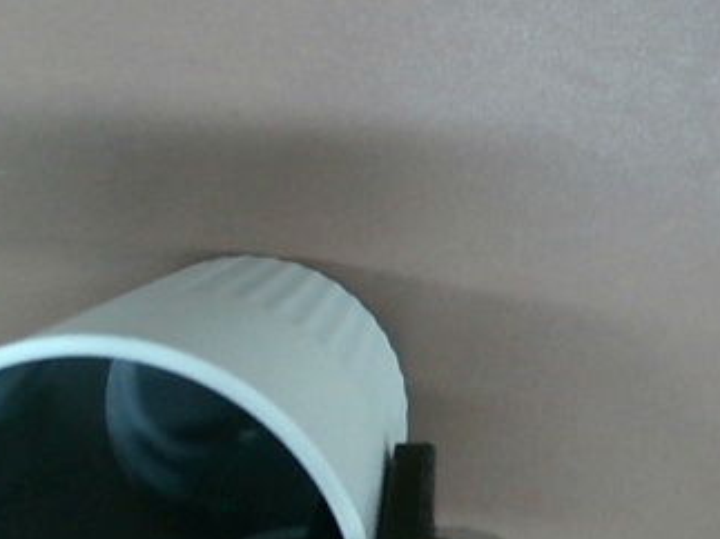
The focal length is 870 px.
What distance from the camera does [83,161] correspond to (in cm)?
21.5

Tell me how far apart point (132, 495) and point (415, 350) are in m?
0.073

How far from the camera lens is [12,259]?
0.221 m

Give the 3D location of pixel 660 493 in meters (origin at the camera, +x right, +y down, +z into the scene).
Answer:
(0.076, 0.057, 0.219)

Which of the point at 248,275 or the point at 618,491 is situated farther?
the point at 618,491

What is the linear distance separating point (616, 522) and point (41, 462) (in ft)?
0.448

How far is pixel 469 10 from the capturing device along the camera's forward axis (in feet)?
0.656

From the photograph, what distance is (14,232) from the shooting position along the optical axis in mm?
220

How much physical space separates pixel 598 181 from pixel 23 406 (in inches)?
5.34

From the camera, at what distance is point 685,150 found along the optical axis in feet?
0.663

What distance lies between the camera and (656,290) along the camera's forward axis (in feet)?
0.686

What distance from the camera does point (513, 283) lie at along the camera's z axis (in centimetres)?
21.2

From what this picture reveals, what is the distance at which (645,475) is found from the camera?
0.218 meters

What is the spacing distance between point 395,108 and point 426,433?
8.2cm

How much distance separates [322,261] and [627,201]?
76 millimetres

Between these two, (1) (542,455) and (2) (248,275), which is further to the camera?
(1) (542,455)

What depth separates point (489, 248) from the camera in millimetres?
211

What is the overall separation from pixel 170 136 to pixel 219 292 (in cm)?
5.2

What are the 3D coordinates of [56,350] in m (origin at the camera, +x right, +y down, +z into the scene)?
(-0.044, 0.011, 0.133)

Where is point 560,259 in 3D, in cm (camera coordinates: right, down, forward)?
(4.9, -0.3, 21.0)

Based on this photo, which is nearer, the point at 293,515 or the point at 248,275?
the point at 248,275
